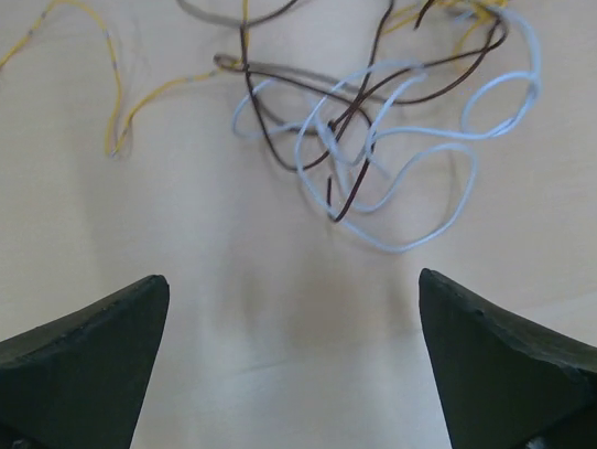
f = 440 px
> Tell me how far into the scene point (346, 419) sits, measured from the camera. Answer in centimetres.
Around 20.5 cm
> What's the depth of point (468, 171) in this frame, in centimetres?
Around 19.9 cm
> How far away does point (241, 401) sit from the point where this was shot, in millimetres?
Around 210 mm
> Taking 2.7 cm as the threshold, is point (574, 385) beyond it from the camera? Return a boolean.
True
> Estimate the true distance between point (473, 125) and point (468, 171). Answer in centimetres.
Around 2.2 cm
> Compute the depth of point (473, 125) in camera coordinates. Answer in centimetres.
Around 19.9 cm
